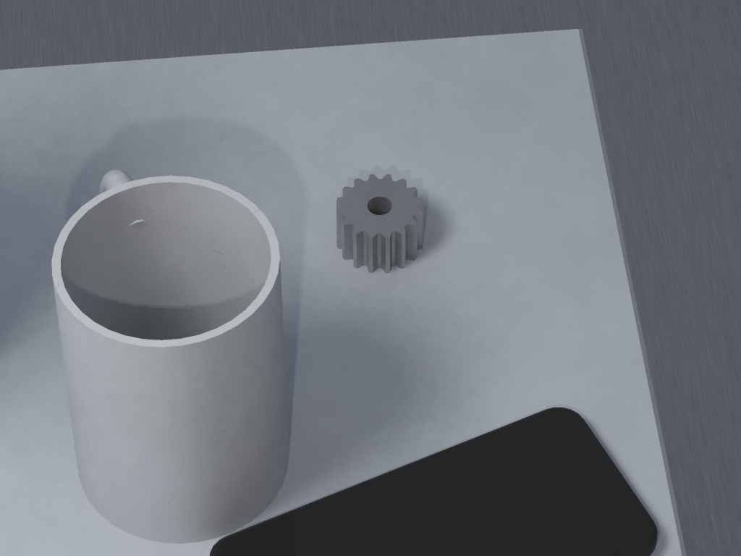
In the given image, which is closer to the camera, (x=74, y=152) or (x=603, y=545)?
(x=603, y=545)

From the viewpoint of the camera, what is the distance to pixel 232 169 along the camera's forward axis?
1.20 meters

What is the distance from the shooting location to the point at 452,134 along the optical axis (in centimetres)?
121.6

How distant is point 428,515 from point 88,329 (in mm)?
151

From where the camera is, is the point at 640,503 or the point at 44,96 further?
the point at 44,96

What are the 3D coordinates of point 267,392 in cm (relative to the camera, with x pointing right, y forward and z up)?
(-3.6, 105.0, -3.9)

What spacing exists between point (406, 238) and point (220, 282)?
0.10 m

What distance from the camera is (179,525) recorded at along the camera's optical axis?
3.530 ft

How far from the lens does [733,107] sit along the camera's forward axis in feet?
7.30

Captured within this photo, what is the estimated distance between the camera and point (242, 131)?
121.7 centimetres

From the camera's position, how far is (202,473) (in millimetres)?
1056

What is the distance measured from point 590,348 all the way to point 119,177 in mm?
195

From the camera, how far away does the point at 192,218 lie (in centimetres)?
106.4

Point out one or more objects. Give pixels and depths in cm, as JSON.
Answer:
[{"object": "mug", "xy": [176, 400], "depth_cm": 102.3}]

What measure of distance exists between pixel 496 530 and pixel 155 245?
0.16 m

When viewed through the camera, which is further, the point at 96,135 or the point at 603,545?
the point at 96,135

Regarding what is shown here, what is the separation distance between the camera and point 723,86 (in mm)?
2238

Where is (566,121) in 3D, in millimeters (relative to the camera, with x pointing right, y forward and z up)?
(78, 1220, 62)
